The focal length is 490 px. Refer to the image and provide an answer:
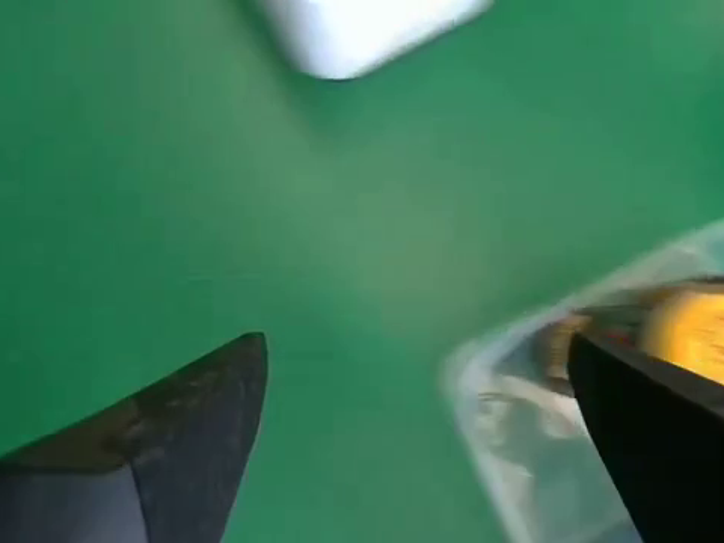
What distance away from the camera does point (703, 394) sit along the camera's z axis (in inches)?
2.86

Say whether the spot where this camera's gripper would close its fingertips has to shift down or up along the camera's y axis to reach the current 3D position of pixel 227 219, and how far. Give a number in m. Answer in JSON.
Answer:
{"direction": "up", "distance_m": 0.046}

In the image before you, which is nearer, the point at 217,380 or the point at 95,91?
the point at 217,380

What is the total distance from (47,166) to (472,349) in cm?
24.0

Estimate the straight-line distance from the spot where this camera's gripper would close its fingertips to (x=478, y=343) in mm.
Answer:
161

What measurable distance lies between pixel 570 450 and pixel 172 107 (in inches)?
11.04

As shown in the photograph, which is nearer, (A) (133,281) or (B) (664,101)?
(A) (133,281)

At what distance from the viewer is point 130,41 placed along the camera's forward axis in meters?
0.26

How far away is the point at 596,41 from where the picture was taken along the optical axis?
11.11 inches

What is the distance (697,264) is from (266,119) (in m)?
0.26

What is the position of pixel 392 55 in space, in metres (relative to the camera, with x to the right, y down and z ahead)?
(0.017, -0.119, 0.269)

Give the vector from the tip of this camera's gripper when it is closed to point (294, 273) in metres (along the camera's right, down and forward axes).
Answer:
(-0.049, -0.017, 0.150)

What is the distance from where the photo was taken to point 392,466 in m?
0.25

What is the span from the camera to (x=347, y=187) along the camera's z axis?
0.27m

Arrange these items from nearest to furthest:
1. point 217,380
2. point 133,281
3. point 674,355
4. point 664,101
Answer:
1. point 217,380
2. point 674,355
3. point 133,281
4. point 664,101

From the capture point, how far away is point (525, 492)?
0.838ft

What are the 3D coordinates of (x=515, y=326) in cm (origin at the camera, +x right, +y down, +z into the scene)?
(8.3, 3.0, 26.3)

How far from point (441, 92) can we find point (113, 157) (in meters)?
0.18

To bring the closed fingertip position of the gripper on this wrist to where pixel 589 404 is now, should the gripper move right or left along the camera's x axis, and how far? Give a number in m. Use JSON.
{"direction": "right", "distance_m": 0.036}

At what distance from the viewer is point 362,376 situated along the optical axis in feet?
0.84

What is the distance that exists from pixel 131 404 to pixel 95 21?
0.27 m

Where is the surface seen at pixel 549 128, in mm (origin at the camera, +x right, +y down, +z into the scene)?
(107, -81, 275)

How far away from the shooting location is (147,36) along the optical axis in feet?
0.87

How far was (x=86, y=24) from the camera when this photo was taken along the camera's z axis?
26.4cm

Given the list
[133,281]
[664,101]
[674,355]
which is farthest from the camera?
[664,101]

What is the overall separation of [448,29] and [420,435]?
0.737 ft

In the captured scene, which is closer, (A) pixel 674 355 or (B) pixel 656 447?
(B) pixel 656 447
